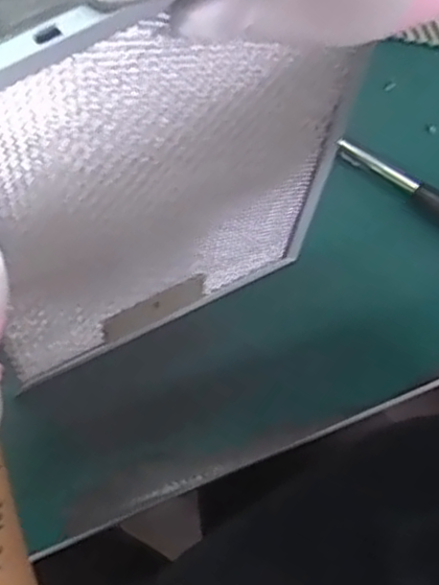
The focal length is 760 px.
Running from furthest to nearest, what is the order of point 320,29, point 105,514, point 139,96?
point 105,514 > point 139,96 > point 320,29

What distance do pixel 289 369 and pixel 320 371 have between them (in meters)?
0.03

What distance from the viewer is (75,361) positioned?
1.876 feet

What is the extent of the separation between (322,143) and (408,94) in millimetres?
218

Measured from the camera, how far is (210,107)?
38.9 centimetres

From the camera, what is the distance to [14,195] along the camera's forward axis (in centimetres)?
34.5

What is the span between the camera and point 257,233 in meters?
0.56

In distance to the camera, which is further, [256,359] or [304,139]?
[256,359]

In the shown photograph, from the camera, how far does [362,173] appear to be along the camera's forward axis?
0.67m

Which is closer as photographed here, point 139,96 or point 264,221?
point 139,96

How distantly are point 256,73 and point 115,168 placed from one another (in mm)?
84

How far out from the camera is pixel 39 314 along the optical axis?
48.4 cm

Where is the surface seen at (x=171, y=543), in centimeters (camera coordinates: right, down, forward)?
(-4.9, 26.4, 76.6)

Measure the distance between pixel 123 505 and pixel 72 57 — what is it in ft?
1.14

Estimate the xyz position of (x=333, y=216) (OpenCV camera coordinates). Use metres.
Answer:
(0.096, -0.062, 0.673)

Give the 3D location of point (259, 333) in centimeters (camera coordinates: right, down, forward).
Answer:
(3.4, 3.8, 66.5)

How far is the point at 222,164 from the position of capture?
45.4cm

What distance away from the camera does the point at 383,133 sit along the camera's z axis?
71.6cm

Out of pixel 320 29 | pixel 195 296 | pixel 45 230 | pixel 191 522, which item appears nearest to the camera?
pixel 320 29

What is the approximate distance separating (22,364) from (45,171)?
22.1 centimetres

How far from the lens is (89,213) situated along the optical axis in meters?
0.41

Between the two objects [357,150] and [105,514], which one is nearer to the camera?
[105,514]

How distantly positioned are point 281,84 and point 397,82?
0.29 meters
